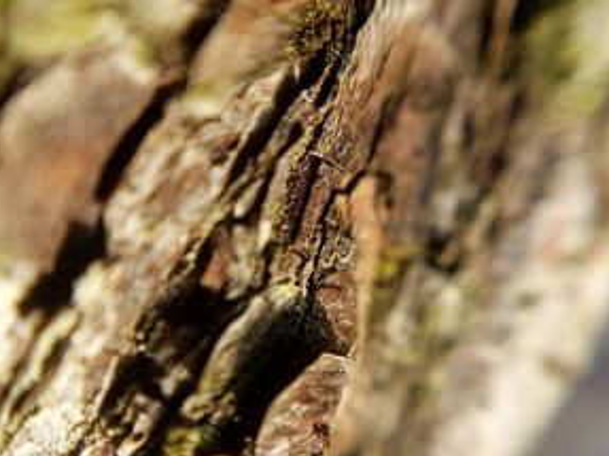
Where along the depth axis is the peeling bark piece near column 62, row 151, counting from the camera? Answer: 103mm.
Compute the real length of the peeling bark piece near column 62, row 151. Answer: 20mm.
